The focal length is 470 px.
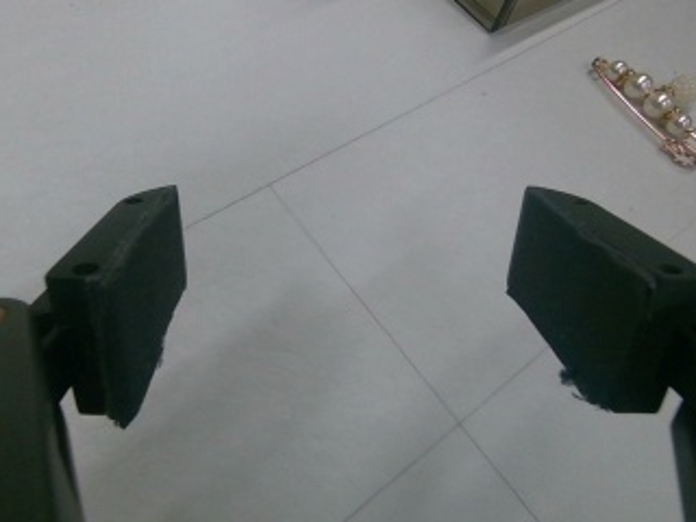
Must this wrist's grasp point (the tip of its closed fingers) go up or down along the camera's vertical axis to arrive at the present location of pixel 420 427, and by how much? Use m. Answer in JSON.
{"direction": "down", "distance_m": 0.049}

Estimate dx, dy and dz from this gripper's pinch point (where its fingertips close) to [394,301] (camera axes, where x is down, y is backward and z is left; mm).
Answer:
(17, -35, -16)

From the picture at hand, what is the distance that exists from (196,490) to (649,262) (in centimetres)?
10.7

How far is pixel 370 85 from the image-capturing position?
0.18m

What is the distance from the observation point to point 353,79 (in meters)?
0.18

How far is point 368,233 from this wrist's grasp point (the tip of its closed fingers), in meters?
0.04

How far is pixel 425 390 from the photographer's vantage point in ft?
0.43

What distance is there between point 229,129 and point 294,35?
56 millimetres

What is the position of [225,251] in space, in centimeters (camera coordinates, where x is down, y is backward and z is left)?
(-0.3, -14.3, 3.8)

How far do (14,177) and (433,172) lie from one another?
139 millimetres

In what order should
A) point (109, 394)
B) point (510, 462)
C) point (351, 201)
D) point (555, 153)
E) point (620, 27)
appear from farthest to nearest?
point (620, 27)
point (555, 153)
point (351, 201)
point (510, 462)
point (109, 394)

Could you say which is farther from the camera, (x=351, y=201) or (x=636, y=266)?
(x=351, y=201)

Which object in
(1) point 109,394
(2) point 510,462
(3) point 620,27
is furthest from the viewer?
(3) point 620,27

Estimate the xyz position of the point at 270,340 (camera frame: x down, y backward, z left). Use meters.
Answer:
(0.022, -0.132, 0.022)

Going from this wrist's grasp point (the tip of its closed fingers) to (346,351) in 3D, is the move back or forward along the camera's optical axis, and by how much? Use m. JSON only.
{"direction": "forward", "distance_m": 0.026}

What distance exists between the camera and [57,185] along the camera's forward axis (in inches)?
5.73

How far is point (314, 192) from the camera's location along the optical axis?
0.16 metres

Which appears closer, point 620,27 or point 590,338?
point 590,338

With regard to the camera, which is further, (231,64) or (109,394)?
(231,64)

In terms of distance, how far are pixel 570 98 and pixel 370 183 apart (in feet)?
0.31

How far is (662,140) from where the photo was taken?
18.7 centimetres

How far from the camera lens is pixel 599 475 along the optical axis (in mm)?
127

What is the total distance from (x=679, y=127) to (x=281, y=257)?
0.517 feet

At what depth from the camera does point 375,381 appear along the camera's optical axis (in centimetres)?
13.1

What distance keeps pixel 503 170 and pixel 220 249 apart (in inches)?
4.02

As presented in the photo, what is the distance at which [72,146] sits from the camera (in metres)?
0.15

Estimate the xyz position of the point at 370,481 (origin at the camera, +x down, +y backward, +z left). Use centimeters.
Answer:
(5.6, -11.9, -0.6)
